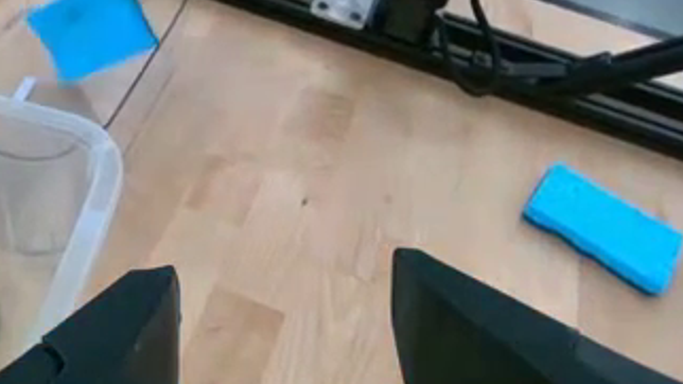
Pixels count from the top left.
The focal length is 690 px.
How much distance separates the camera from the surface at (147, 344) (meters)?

~0.078 m.

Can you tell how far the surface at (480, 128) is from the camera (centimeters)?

~60.3 cm.

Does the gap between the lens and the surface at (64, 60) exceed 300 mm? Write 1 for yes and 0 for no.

1

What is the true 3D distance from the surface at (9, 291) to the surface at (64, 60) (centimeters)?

~16.8 cm.

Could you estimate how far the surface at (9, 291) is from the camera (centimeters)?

~39.2 cm.

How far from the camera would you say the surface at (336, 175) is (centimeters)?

~52.8 cm.

